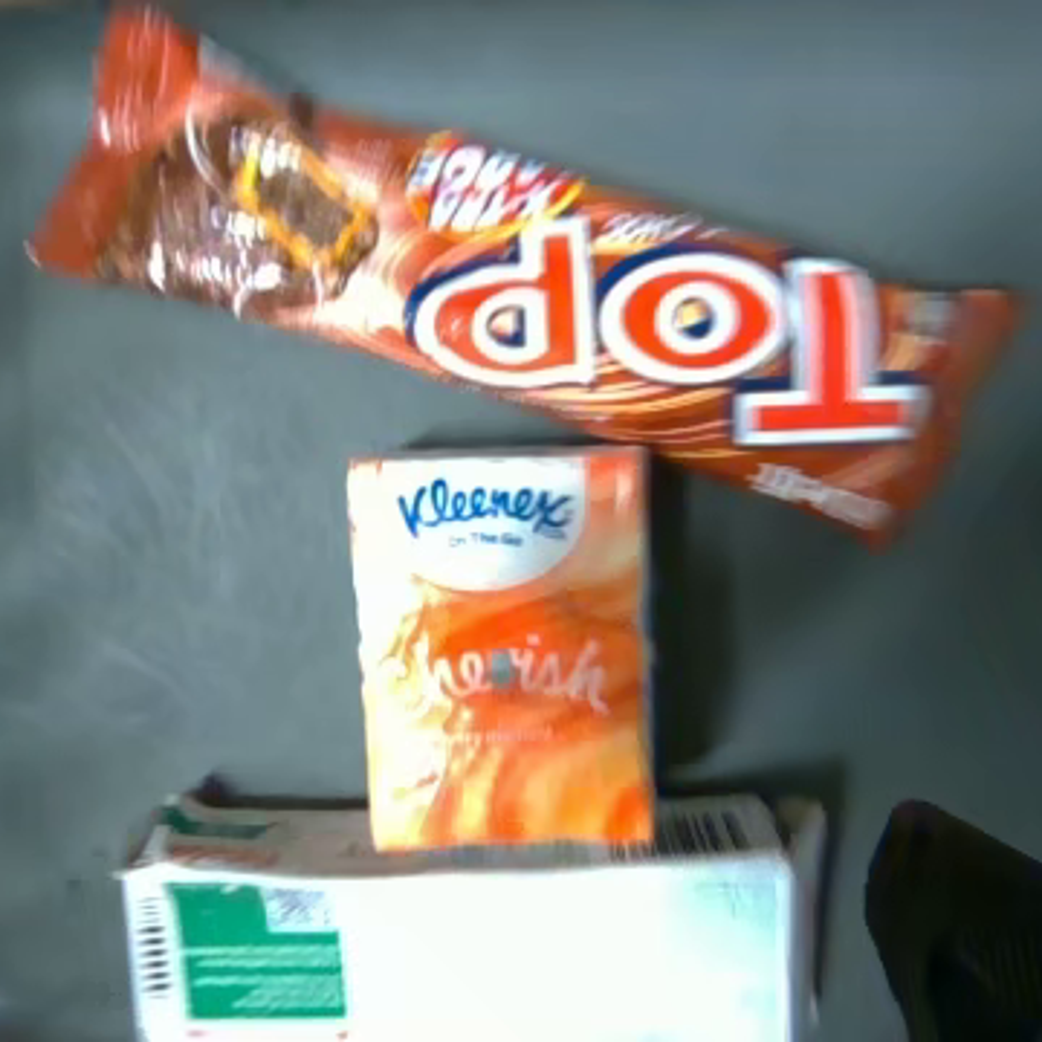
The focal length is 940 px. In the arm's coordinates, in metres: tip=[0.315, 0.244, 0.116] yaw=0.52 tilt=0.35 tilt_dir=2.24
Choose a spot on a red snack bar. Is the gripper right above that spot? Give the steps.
Red snack bar: pixel (426, 247)
Going straight down, the gripper lands at: (428, 666)
Error right in the image ≈ -0.001 m
Error up in the image ≈ 0.074 m
Image right, in the arm's axes = (cos(yaw), sin(yaw)) = (cos(0.52), sin(0.52)) = (0.868, 0.497)
Image up, in the arm's axes = (-sin(yaw), cos(yaw)) = (-0.497, 0.868)
Move = error right * image right + error up * image up = -0.001 * (0.868, 0.497) + 0.074 * (-0.497, 0.868) = (-0.038, 0.064) m
Goal = tip + move = (0.315, 0.244) + (-0.038, 0.064) = (0.277, 0.308) m
Length of the move = sqrt((-0.038)^2 + 0.064^2) = 0.074 m
Lined up (within 0.02 m)? 0.074 >= 0.02, so no
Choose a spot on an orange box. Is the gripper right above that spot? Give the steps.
Orange box: pixel (499, 536)
Going straight down, the gripper lands at: (428, 666)
Error right in the image ≈ 0.012 m
Error up in the image ≈ 0.023 m
Image right, in the arm's axes = (cos(yaw), sin(yaw)) = (cos(0.52), sin(0.52)) = (0.868, 0.497)
Image up, in the arm's axes = (-sin(yaw), cos(yaw)) = (-0.497, 0.868)
Move = error right * image right + error up * image up = 0.012 * (0.868, 0.497) + 0.023 * (-0.497, 0.868) = (-0.001, 0.026) m
Goal = tip + move = (0.315, 0.244) + (-0.001, 0.026) = (0.314, 0.270) m
Length of the move = sqrt((-0.001)^2 + 0.026^2) = 0.026 m
Lined up (within 0.02 m)? 0.026 >= 0.02, so no
